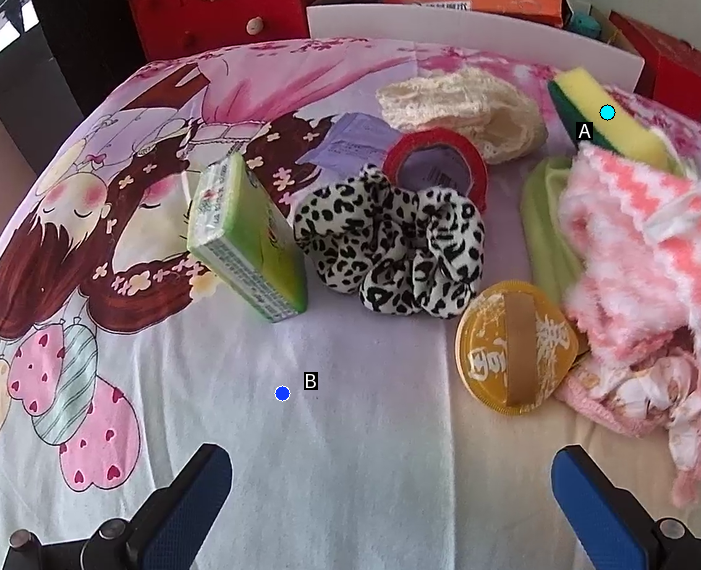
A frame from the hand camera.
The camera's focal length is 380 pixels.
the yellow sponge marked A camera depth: 16.4 centimetres
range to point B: 15.5 centimetres
